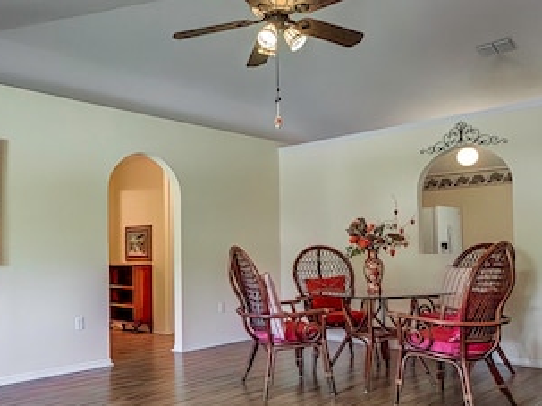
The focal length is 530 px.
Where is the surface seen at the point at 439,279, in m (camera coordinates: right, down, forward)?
(1.85, 0.88, 6.23)

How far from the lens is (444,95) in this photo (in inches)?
279

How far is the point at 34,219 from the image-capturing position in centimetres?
478

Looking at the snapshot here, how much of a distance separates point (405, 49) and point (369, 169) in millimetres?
1403

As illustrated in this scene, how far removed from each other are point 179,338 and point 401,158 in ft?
11.0

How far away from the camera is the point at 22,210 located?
4691 mm

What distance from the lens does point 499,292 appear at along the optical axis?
3917 millimetres

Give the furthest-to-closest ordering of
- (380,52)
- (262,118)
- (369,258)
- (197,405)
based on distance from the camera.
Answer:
1. (262,118)
2. (380,52)
3. (369,258)
4. (197,405)

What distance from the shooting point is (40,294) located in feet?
15.6

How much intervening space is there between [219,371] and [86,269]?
1.67m

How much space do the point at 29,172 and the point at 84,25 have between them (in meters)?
1.54

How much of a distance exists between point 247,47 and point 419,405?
13.6ft

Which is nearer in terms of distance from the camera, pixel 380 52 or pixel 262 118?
pixel 380 52

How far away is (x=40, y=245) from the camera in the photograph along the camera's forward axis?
4795 millimetres

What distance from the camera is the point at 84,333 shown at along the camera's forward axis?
510 centimetres

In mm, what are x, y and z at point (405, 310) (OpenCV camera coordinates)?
(1475, 1223, 6177)

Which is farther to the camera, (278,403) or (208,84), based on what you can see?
(208,84)

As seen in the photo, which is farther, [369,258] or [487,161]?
[487,161]

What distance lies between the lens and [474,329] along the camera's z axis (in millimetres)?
3892

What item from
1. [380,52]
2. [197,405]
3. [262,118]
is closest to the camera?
[197,405]

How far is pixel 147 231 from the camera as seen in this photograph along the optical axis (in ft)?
25.1

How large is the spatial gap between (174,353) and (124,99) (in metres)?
3.09

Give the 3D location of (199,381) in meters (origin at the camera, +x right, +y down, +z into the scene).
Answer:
(-0.65, 1.62, 4.67)
